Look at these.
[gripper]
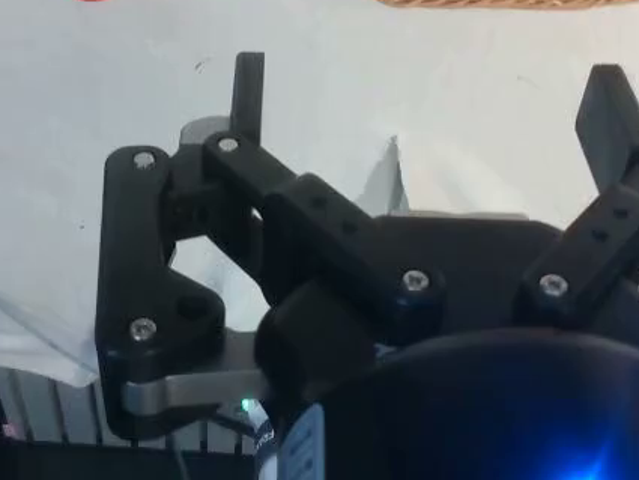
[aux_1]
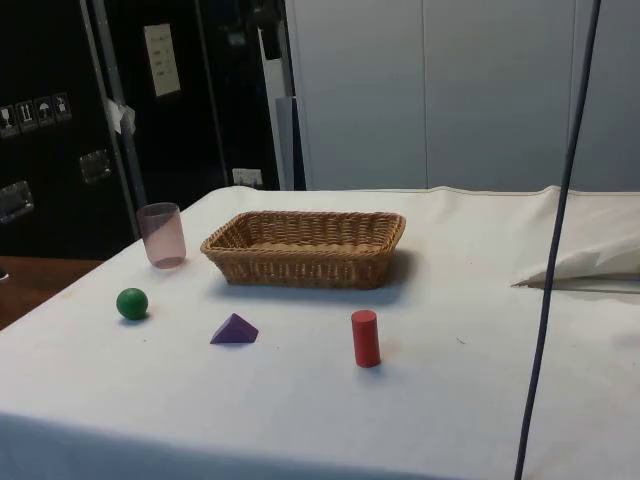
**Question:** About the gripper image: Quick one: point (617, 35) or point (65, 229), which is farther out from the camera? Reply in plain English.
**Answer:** Point (65, 229) lies farther out.

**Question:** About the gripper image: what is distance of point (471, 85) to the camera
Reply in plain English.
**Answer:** 0.661 m from the camera.

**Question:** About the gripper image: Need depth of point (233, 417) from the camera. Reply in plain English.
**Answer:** 1.022 m.

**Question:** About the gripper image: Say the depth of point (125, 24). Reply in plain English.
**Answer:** Depth: 0.626 m.

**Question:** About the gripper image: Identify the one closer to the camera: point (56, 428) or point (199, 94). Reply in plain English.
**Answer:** It looks like point (199, 94) is nearer.

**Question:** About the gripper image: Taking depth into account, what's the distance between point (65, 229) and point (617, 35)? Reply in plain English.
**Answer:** Looks like 0.471 m.

